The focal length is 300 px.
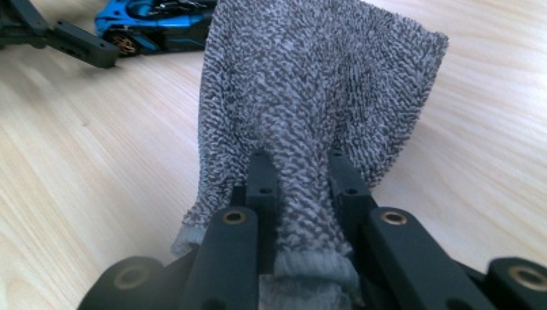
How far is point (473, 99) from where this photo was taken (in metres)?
0.176

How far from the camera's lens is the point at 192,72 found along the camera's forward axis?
0.693 feet

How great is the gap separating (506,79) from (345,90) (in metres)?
0.127

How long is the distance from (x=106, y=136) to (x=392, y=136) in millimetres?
174

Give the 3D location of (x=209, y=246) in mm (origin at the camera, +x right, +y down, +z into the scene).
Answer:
(-13, 19, 61)

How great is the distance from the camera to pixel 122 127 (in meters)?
0.194

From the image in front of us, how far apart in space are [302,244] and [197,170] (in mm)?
111

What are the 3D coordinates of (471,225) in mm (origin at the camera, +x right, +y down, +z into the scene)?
(95, 34, 143)

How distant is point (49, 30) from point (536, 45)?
318 mm

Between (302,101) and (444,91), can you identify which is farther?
(444,91)

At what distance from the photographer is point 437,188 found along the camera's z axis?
153mm

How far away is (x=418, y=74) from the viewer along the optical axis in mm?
129

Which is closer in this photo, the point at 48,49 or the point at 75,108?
the point at 75,108

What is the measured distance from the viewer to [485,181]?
15.2 cm

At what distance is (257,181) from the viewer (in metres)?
0.082

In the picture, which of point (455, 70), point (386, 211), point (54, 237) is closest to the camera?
point (386, 211)

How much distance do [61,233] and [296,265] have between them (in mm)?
153

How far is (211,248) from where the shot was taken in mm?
60

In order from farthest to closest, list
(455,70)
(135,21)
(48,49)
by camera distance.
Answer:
1. (48,49)
2. (135,21)
3. (455,70)

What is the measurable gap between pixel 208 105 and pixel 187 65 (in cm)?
11.1

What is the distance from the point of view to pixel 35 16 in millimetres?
187

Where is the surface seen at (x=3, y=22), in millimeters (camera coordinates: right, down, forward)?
(-166, -81, 178)

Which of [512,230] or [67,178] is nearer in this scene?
[512,230]
